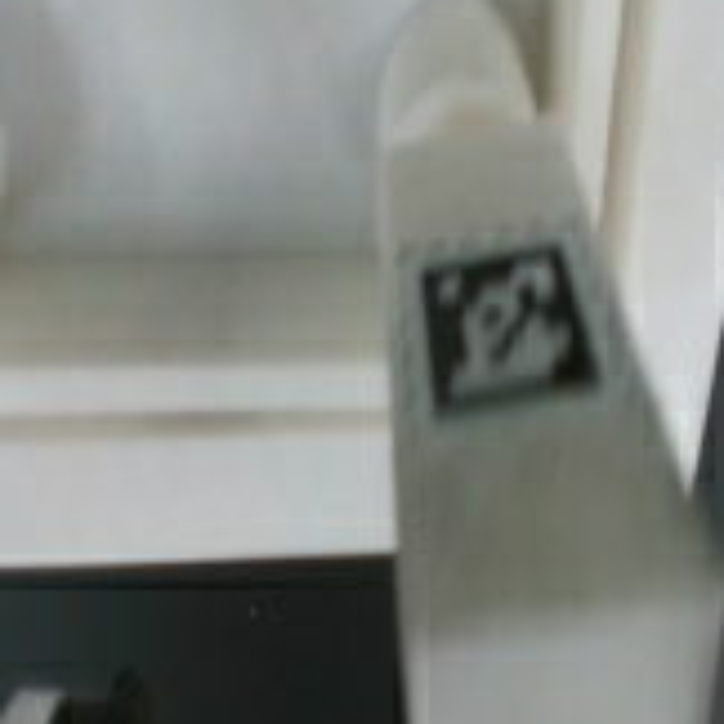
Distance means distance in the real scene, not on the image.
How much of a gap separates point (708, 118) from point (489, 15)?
42 millimetres

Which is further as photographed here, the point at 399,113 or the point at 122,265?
the point at 122,265

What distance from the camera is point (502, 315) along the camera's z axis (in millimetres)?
90

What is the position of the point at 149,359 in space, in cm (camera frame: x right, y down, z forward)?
(-4.4, 0.0, 14.9)

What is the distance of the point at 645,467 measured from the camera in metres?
0.074

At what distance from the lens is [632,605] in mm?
65

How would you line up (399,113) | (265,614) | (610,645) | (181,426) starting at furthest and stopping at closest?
(265,614)
(181,426)
(399,113)
(610,645)

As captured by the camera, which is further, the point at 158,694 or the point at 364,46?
the point at 158,694

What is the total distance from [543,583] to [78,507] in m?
0.120

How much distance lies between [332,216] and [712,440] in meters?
0.107

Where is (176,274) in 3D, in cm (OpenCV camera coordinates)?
(-4.2, -1.1, 16.3)

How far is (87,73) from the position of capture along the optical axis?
0.506 ft

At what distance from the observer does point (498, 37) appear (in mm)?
136

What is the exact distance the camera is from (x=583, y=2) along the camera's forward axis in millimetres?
119

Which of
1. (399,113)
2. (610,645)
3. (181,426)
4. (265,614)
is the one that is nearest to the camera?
(610,645)

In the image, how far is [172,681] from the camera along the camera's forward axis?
0.220 meters

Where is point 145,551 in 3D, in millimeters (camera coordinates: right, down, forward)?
(-48, 24, 161)

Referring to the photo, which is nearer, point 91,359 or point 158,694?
point 91,359

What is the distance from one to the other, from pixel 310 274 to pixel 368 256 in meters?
0.014

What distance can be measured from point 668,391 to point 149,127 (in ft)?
0.379

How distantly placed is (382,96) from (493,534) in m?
0.088

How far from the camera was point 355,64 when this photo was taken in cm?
15.1

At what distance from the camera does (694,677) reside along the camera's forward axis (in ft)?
0.220
